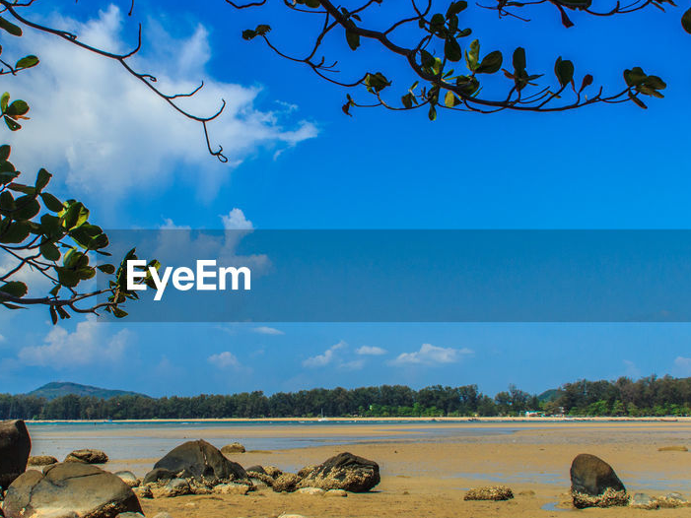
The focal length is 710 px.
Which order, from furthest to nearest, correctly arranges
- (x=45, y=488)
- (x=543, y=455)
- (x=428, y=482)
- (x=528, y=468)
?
1. (x=543, y=455)
2. (x=528, y=468)
3. (x=428, y=482)
4. (x=45, y=488)

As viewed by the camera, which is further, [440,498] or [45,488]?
[440,498]

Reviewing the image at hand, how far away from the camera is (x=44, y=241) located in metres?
3.33

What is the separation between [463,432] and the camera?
47267mm

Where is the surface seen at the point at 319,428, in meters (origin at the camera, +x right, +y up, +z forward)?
(-2.45, -15.39, 63.87)

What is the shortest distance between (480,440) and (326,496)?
23847mm

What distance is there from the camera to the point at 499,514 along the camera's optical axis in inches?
432

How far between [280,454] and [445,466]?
336 inches

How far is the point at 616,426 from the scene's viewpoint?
5839 cm

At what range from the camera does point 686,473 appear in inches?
701

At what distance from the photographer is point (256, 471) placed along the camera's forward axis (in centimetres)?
1650

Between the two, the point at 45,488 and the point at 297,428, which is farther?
the point at 297,428

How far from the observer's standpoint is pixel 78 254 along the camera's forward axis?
3404 millimetres

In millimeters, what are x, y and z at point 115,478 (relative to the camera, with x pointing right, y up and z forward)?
(-3116, -2968, 9309)

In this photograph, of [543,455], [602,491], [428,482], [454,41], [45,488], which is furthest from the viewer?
[543,455]

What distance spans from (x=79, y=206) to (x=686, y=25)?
2642 millimetres

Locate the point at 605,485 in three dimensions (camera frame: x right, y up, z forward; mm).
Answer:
(4151, -3668, 11756)

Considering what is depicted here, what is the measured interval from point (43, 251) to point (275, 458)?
22687mm

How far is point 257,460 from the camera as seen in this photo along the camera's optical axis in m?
24.0

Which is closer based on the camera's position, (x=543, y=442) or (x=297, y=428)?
(x=543, y=442)

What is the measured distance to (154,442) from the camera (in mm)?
35664

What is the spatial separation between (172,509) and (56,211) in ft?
30.4

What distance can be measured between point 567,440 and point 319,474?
2377cm
